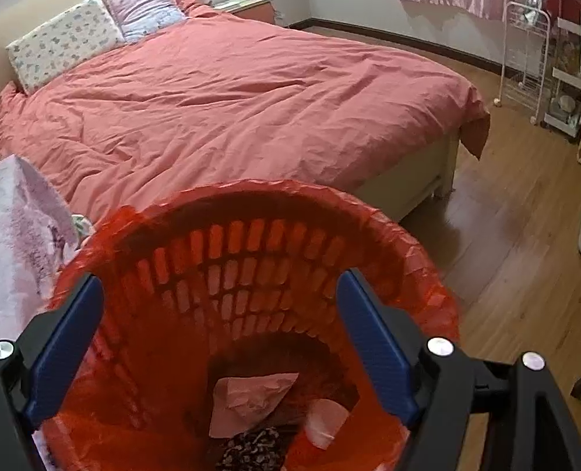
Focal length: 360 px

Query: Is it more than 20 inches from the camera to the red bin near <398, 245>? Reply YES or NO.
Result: NO.
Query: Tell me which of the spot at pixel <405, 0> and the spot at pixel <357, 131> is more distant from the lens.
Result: spot at pixel <405, 0>
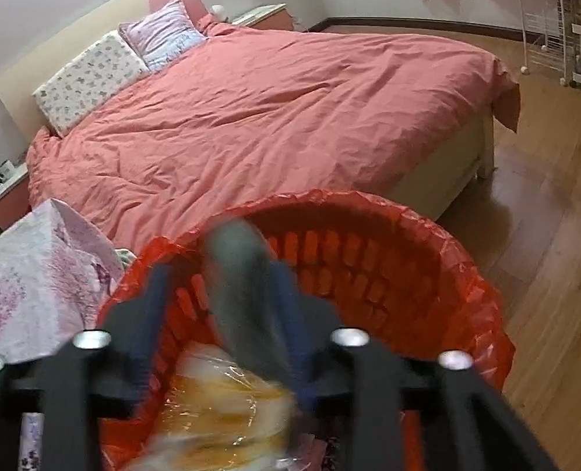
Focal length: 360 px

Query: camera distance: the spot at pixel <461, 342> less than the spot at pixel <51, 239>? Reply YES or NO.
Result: YES.
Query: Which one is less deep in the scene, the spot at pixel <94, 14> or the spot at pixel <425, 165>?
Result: spot at pixel <425, 165>
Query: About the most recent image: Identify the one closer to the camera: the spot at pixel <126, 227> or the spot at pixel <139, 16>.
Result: spot at pixel <126, 227>
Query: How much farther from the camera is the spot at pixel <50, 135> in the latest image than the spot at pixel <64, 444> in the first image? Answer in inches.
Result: 61.2
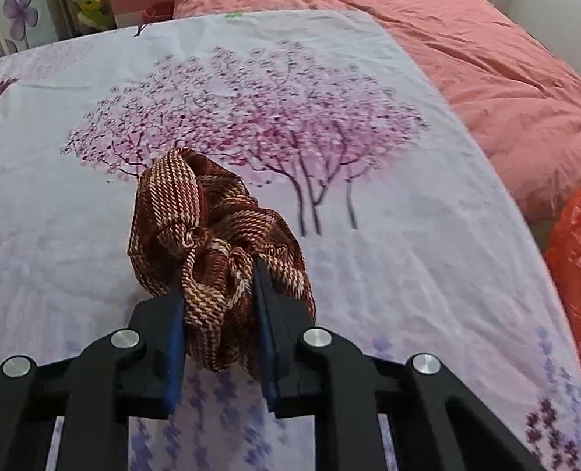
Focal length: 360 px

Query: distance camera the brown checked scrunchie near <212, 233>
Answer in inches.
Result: 4.7
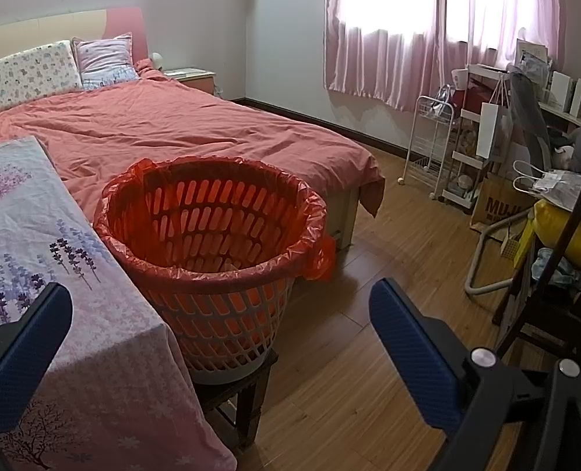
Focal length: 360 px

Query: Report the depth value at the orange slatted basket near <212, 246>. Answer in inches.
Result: 23.3
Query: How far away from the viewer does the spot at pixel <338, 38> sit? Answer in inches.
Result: 94.4
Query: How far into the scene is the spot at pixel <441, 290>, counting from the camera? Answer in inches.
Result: 55.1
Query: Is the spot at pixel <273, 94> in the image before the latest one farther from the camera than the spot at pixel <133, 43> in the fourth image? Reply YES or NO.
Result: NO.
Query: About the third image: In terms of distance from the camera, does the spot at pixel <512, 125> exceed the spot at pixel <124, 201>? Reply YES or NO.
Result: YES.
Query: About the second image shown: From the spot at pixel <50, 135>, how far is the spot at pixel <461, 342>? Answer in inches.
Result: 87.7
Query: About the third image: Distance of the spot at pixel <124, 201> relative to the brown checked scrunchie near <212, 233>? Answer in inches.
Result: 3.9
